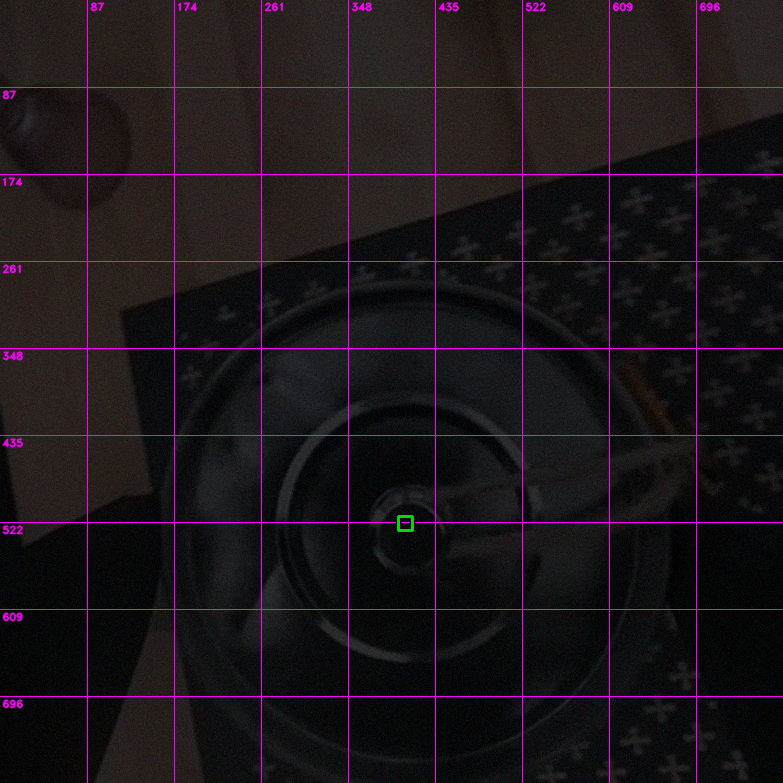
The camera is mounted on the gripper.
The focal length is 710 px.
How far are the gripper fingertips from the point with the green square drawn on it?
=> 0.5 centimetres
